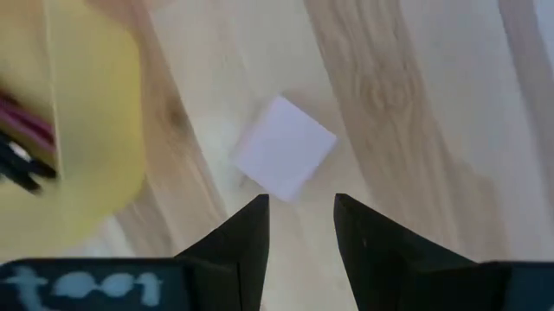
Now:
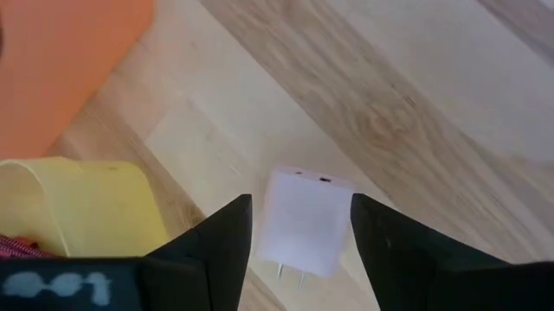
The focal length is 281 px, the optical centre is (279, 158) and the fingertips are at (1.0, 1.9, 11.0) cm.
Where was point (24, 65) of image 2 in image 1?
out of view
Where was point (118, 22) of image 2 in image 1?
out of view
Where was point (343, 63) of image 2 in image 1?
[372, 24]
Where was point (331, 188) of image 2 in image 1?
[319, 129]
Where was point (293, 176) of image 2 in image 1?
[289, 104]
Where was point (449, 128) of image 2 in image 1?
[429, 119]
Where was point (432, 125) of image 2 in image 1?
[417, 110]
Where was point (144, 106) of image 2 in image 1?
out of view
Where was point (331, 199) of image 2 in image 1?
[315, 142]
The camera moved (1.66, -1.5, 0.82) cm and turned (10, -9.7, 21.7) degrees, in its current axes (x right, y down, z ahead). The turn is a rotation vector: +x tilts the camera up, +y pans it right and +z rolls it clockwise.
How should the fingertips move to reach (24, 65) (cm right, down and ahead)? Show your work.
Match in image 1: out of view, so can't triangulate
Depth by eye ~ 13.7 cm
Right of the camera ~ -12.6 cm
Down from the camera ~ -4.6 cm
From the fingertips = (right, down, depth) - fingertips = (-12.6, -4.6, 13.7) - (1.0, 1.9, 11.0) = (-13.6, -6.5, 2.7) cm
Between the fingers? no
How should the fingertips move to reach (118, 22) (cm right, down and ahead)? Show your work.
Match in image 1: out of view, so can't triangulate
Depth by eye ~ 15.6 cm
Right of the camera ~ -9.1 cm
Down from the camera ~ -7.7 cm
From the fingertips = (right, down, depth) - fingertips = (-9.1, -7.7, 15.6) - (1.0, 1.9, 11.0) = (-10.1, -9.6, 4.6) cm
Between the fingers? no
